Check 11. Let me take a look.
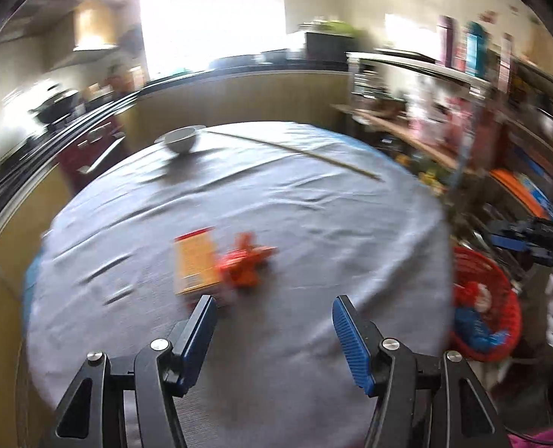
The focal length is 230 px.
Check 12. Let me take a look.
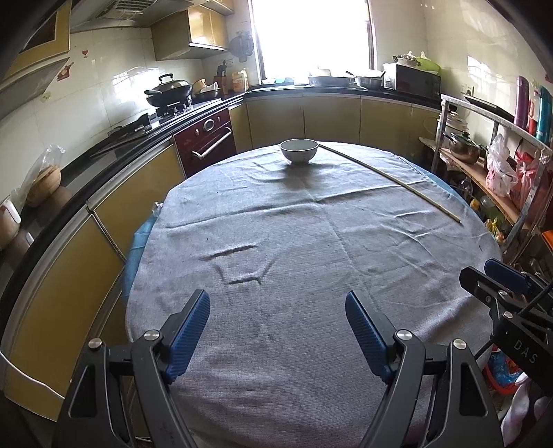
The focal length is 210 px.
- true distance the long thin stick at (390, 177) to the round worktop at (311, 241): 34.0 centimetres.
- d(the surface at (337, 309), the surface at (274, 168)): 45.7 centimetres.
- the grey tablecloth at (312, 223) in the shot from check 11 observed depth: 34.3 centimetres.
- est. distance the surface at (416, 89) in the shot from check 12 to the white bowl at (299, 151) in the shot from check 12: 152.6 centimetres.
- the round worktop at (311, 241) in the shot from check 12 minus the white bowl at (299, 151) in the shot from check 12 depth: -18.3 centimetres.
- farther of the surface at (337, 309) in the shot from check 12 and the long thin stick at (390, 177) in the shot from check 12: The long thin stick at (390, 177) in the shot from check 12.
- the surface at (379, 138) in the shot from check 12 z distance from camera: 134.7 centimetres.
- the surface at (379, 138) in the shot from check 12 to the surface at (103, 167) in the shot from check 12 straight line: 166.1 centimetres.
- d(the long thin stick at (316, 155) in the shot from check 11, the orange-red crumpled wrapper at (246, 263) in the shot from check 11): 34.4 centimetres.
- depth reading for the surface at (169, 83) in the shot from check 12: 88.1 centimetres.
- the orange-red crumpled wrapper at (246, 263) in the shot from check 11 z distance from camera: 26.4 centimetres.
